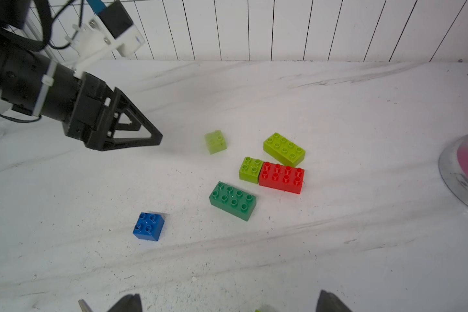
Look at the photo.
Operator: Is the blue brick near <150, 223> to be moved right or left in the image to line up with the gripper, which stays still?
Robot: right
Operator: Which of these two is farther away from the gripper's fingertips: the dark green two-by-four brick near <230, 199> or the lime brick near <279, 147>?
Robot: lime brick
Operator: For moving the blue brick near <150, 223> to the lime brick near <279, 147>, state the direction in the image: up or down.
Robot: up
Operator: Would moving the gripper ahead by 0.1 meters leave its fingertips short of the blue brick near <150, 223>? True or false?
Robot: true
